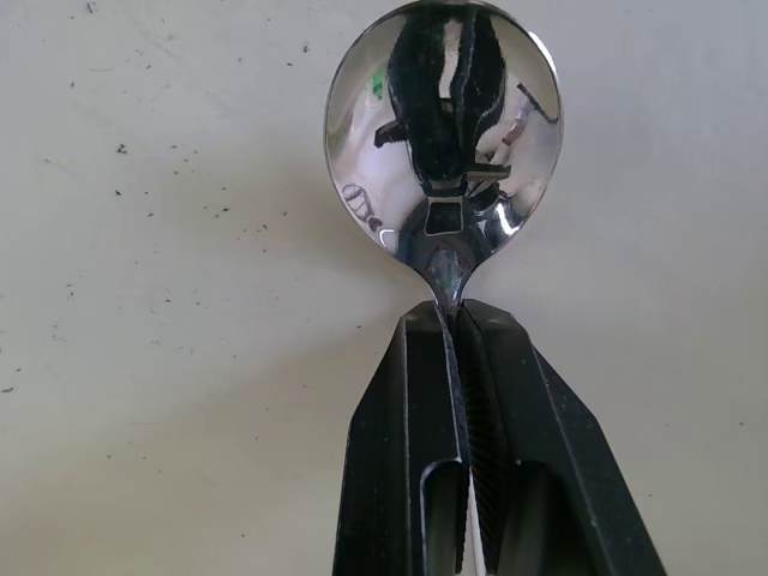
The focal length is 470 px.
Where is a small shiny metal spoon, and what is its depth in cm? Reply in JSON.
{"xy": [444, 111], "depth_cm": 8.4}
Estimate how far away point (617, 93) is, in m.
0.098
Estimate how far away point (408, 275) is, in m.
0.104
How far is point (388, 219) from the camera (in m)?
0.091
